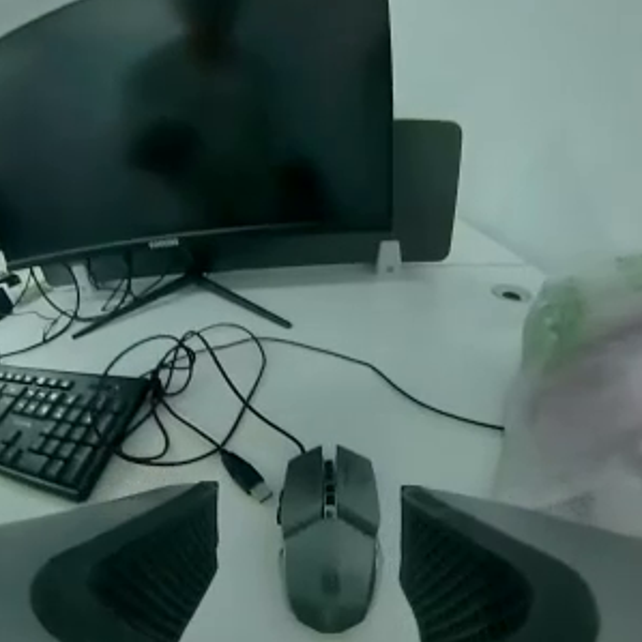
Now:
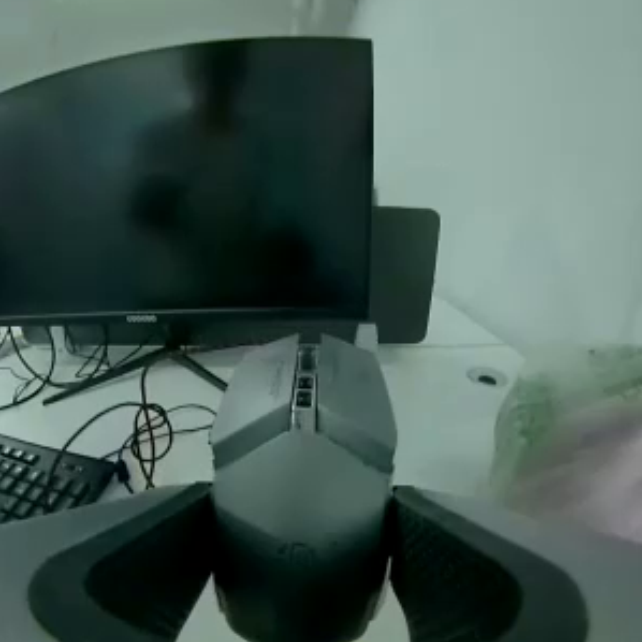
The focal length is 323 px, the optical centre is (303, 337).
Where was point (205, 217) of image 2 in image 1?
[218, 140]
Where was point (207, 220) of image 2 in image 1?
[220, 142]
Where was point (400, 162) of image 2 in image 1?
[412, 83]
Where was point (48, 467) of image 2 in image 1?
[84, 390]
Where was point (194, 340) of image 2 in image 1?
[216, 266]
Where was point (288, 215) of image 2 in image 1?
[304, 131]
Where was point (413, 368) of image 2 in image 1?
[437, 286]
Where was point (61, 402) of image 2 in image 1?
[90, 334]
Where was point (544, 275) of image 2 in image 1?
[567, 192]
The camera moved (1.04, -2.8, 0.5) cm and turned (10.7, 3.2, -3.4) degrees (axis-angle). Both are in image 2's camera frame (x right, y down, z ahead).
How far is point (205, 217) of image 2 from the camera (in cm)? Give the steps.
Match in image 1: (218, 140)
Lens distortion: too large to triangulate
Depth by eye: about 38.3 cm
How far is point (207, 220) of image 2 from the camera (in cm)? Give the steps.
Match in image 1: (220, 142)
Lens distortion: too large to triangulate
Depth by eye: about 38.5 cm
